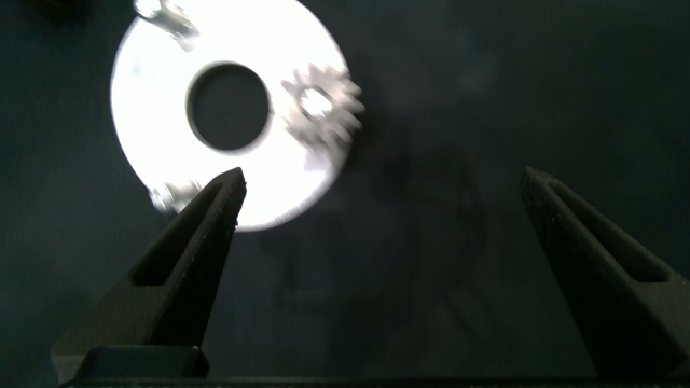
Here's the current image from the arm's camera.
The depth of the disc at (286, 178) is 199 mm.
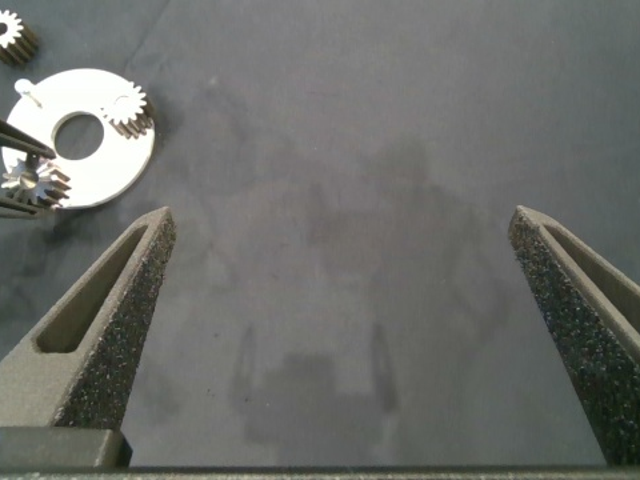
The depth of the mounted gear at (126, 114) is 383 mm.
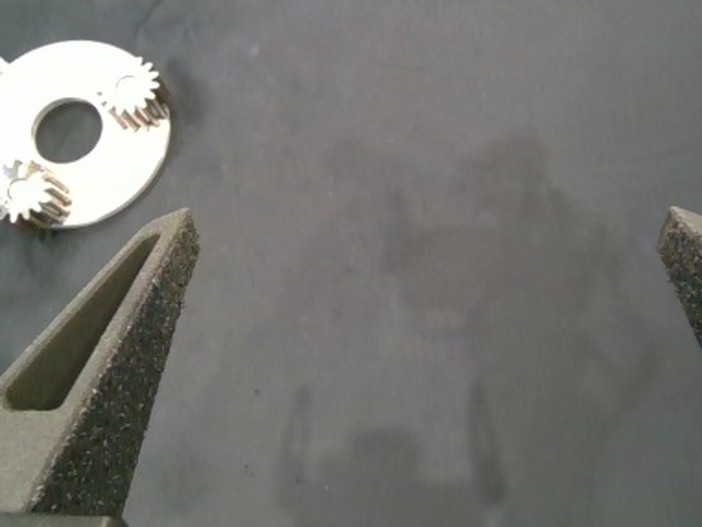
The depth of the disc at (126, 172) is 410 mm.
